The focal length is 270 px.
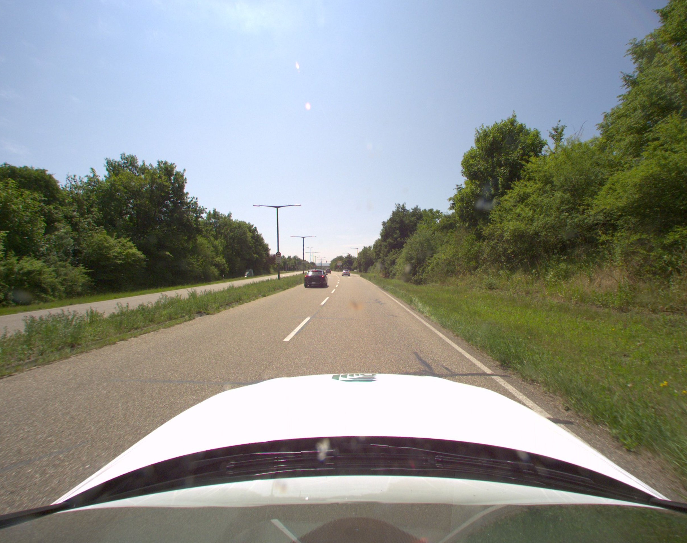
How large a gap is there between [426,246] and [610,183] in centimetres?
1976

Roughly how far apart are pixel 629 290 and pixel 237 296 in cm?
1449

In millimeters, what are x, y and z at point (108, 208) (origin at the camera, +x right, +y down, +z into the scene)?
(-22936, -6034, 27306)

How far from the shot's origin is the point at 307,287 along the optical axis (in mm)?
23738

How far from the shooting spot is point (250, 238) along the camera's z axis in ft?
189

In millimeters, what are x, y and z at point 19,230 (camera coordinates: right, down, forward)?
(-20241, -2516, 17667)

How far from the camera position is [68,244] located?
65.1 ft

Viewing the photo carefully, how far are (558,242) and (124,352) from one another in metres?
17.6

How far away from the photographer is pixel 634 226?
10209 millimetres

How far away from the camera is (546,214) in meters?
14.1

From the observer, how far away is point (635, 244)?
9.94 metres

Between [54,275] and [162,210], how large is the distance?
15.6 m

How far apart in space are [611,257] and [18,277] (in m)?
29.1

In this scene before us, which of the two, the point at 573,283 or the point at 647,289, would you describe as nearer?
the point at 647,289

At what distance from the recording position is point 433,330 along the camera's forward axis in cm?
687

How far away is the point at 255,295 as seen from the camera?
14922 millimetres

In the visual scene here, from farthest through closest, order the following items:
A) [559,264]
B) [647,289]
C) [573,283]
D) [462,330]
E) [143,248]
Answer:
[143,248] → [559,264] → [573,283] → [647,289] → [462,330]

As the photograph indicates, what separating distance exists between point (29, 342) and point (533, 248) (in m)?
19.2

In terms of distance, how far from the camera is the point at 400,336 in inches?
246

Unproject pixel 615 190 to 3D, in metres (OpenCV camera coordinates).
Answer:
(10.00, -2.95, 9.81)

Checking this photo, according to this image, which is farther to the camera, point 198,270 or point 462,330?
point 198,270

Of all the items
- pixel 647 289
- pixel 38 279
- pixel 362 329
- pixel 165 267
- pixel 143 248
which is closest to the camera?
pixel 362 329

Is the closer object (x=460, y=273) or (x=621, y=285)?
(x=621, y=285)
